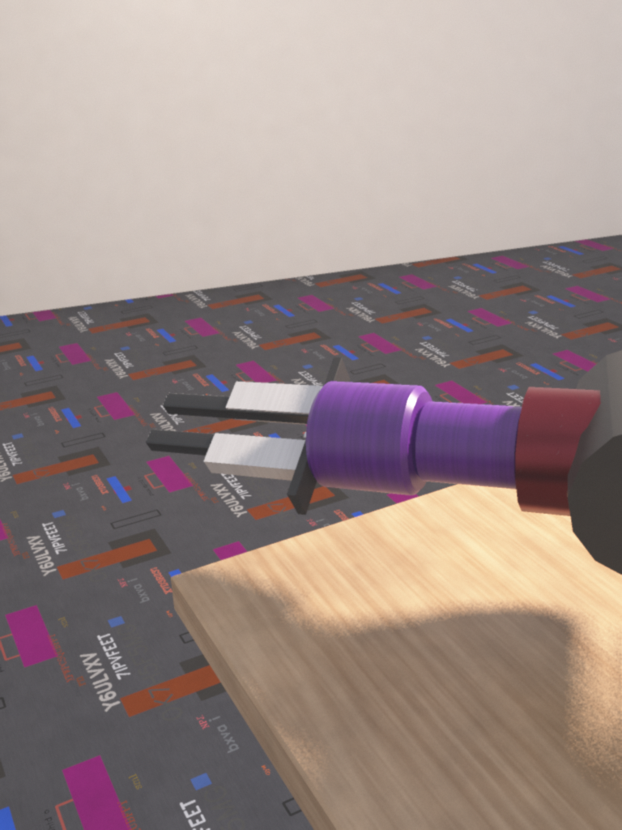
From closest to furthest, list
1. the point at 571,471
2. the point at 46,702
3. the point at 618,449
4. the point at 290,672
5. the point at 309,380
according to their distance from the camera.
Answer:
1. the point at 618,449
2. the point at 571,471
3. the point at 290,672
4. the point at 46,702
5. the point at 309,380

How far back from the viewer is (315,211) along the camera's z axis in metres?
3.18

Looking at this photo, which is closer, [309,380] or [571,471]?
[571,471]

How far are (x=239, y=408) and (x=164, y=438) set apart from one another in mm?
54

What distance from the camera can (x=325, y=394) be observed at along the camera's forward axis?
0.56 m

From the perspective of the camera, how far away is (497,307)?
294.1 cm

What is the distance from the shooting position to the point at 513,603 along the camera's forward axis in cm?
57.8

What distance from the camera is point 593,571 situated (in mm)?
605

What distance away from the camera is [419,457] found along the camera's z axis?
538 mm

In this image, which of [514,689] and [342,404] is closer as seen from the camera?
[514,689]

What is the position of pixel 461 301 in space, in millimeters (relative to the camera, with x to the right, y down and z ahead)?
(484, -364, 2996)

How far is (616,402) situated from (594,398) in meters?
0.02

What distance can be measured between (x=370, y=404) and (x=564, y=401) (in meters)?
0.11

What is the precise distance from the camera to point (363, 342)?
271.7 cm

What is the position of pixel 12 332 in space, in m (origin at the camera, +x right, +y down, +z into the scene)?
(-0.919, -0.253, 2.864)

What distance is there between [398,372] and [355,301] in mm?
576

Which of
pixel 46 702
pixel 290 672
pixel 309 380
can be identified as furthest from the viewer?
pixel 309 380

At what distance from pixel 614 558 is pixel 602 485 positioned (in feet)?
0.14

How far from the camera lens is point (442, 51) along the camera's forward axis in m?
3.08

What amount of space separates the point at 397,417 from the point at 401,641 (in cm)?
13.3

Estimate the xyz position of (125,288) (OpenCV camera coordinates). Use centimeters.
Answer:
(-61.8, -42.1, 308.9)

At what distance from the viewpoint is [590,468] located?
46.4cm
